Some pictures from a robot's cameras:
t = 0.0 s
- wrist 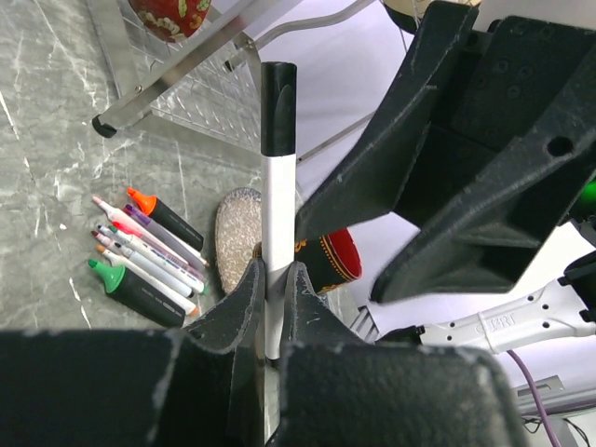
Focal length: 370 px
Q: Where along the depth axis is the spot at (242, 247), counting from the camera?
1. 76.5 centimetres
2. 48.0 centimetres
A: 2. 48.0 centimetres
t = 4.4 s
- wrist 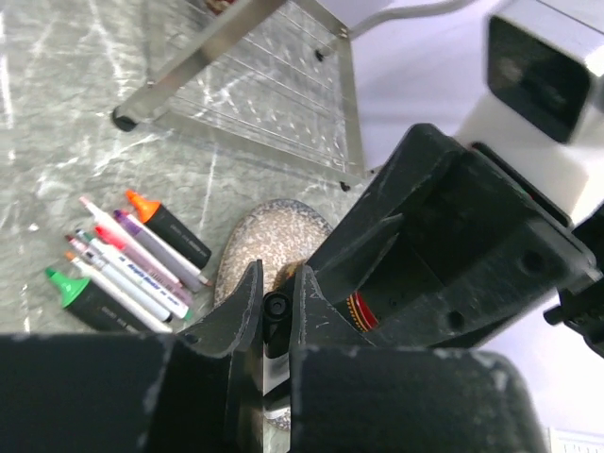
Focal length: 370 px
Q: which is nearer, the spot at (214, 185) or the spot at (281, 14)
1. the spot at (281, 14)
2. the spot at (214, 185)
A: 2. the spot at (214, 185)
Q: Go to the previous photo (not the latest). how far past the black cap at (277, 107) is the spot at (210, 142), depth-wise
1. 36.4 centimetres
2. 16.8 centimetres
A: 1. 36.4 centimetres
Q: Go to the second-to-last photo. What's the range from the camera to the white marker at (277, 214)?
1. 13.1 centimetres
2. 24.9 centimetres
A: 1. 13.1 centimetres
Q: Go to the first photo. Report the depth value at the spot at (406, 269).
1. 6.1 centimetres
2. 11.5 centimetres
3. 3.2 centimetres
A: 2. 11.5 centimetres
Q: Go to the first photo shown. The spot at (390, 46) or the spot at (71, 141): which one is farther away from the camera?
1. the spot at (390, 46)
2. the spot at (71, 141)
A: 1. the spot at (390, 46)
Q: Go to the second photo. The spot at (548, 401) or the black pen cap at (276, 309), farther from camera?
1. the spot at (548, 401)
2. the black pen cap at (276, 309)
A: 1. the spot at (548, 401)
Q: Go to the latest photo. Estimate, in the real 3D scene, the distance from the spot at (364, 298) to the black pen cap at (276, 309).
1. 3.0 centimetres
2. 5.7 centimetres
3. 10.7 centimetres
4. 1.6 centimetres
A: 3. 10.7 centimetres
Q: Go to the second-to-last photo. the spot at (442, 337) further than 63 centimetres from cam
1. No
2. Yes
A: 1. No
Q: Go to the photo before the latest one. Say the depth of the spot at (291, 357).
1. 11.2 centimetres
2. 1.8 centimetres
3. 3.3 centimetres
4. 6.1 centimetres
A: 3. 3.3 centimetres
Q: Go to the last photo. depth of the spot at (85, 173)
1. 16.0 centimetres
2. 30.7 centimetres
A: 2. 30.7 centimetres
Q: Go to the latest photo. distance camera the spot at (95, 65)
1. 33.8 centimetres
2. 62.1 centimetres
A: 1. 33.8 centimetres
